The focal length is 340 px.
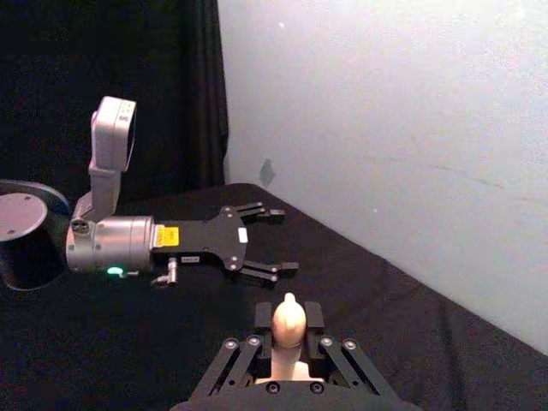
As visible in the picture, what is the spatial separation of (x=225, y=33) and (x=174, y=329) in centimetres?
73.0

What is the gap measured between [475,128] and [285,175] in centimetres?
42.3

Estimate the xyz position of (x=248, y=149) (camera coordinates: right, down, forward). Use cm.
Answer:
(-6.1, -14.7, 88.2)

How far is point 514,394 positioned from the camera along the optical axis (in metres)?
0.341

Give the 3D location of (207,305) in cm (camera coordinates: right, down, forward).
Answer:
(-8.7, 13.4, 45.4)

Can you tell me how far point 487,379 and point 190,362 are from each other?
0.319 meters

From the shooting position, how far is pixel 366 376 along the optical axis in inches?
4.61

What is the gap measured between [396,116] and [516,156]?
168mm

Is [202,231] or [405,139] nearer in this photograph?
[202,231]

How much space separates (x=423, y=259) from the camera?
507 mm

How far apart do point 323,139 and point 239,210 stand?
31.1cm

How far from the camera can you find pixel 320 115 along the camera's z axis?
0.629m

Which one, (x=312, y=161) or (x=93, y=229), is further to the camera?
(x=312, y=161)

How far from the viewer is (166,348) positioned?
38.5 cm

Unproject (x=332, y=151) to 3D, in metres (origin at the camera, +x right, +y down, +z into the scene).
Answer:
(0.112, -0.101, 0.623)

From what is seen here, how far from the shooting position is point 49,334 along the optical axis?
39.5 cm

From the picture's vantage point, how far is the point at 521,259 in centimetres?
39.4

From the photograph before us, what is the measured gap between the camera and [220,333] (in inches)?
16.05

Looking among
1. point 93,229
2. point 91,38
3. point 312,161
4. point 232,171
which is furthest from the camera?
point 232,171

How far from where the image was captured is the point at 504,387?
348 mm

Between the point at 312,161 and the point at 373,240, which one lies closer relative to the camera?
the point at 373,240

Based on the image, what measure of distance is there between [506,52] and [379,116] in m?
0.183

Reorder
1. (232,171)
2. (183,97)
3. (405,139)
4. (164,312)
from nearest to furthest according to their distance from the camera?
(164,312), (405,139), (183,97), (232,171)
